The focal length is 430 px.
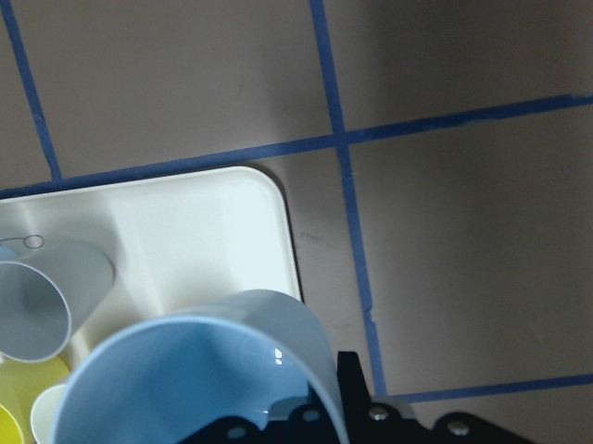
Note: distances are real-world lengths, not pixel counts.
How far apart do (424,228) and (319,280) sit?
9.9 centimetres

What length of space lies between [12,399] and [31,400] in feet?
0.041

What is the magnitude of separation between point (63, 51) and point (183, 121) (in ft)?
0.355

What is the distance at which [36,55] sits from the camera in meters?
0.340

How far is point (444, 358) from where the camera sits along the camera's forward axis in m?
0.380

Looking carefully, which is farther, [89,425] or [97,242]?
[97,242]

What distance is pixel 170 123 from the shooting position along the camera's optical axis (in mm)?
346

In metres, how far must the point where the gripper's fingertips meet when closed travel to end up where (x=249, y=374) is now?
0.054

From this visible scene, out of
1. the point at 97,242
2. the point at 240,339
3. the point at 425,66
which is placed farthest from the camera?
the point at 97,242

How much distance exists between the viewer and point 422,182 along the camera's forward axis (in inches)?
13.57

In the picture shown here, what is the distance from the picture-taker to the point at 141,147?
353 millimetres

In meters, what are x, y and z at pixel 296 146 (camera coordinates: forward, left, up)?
(0.344, 0.002, 0.062)

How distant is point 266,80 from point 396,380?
0.283 meters

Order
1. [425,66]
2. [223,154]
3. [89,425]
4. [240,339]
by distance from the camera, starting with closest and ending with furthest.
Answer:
[89,425] → [240,339] → [425,66] → [223,154]

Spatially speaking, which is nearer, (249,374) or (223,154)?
(249,374)

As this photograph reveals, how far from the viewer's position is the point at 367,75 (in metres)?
0.328

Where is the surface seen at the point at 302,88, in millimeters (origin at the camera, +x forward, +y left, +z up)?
(333, -3, 105)

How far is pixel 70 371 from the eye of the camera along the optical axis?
0.395 meters

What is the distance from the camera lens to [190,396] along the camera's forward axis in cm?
18.1

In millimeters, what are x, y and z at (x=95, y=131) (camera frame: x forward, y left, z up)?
(352, 167, 75)

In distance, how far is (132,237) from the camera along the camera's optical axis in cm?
36.9

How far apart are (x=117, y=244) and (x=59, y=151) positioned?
0.090 metres

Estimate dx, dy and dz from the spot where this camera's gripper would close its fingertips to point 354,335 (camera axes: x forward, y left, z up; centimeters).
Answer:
(22.0, -3.6, -4.2)

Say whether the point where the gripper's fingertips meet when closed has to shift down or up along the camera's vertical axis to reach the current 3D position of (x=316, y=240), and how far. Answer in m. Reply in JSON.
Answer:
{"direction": "up", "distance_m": 0.043}

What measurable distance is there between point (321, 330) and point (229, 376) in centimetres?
4.8

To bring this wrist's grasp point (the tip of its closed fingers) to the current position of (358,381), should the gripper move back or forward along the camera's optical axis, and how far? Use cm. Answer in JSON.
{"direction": "back", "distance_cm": 2.6}

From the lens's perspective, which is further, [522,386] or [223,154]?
[522,386]
